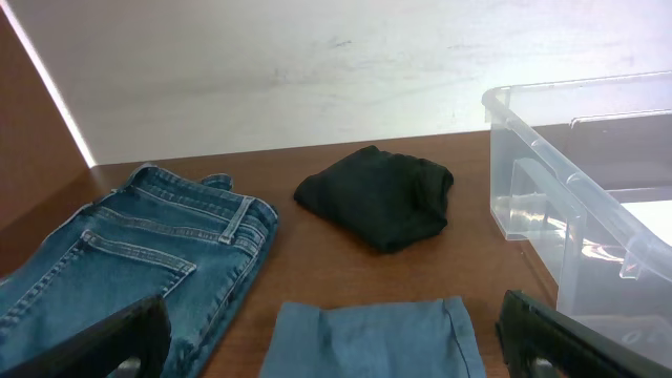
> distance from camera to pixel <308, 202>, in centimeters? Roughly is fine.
45 centimeters
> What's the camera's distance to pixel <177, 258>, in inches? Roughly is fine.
13 inches
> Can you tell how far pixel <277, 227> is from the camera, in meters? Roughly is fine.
0.40 meters
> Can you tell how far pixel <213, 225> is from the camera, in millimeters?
363 millimeters
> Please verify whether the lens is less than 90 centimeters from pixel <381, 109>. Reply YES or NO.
YES
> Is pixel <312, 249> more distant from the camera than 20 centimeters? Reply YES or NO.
YES
